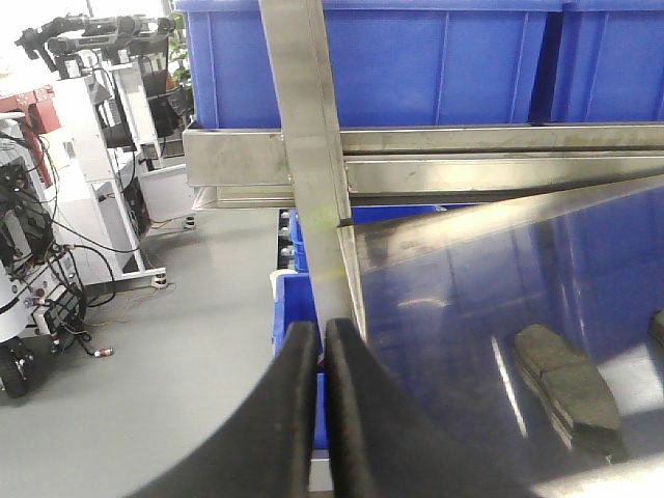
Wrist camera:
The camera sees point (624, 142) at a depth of 65 cm.
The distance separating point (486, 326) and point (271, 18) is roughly 36 cm.
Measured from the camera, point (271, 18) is 52 cm away.
